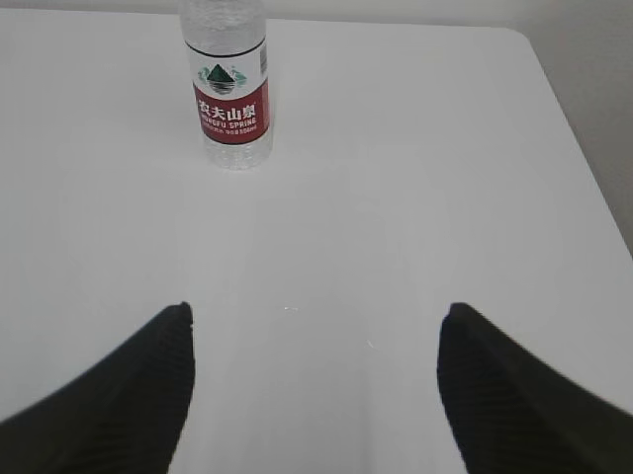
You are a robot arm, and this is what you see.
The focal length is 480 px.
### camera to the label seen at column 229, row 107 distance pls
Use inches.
15.7 inches

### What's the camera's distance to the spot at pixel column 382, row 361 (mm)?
342 millimetres

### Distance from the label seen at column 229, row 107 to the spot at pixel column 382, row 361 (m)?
0.233 metres

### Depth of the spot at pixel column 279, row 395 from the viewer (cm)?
32.5 centimetres

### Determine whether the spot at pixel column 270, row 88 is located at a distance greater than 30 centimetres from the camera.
Yes

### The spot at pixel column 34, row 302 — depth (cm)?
35.9 centimetres

